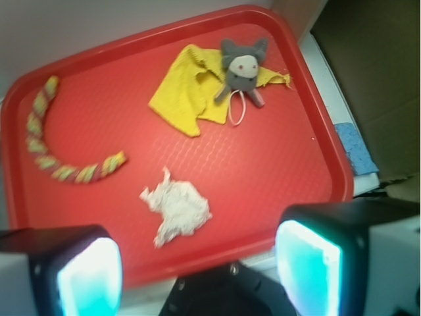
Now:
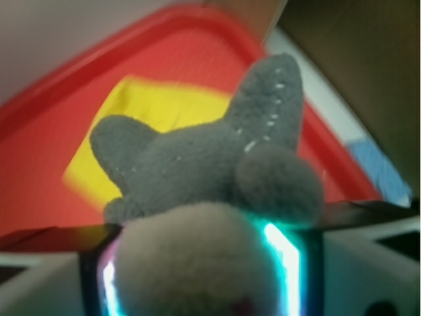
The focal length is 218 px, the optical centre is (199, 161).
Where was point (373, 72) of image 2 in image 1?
[364, 78]
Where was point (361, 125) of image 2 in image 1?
[352, 116]
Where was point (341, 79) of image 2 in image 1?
[345, 81]
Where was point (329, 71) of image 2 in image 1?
[339, 74]
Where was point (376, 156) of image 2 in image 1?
[354, 137]
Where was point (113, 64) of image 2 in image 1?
[198, 33]
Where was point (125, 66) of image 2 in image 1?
[204, 36]
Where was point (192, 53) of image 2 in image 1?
[249, 39]
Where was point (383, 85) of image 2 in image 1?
[368, 87]
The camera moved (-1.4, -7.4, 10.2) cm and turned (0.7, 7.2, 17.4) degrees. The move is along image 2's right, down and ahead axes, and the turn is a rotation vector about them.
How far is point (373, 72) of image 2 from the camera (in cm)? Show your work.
Match in image 1: (364, 78)
Lens distortion: too large to triangulate
Estimated depth ~ 16.2 cm
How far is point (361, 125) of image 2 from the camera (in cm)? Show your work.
Match in image 1: (352, 116)
Lens distortion: too large to triangulate
Estimated depth ~ 19.8 cm
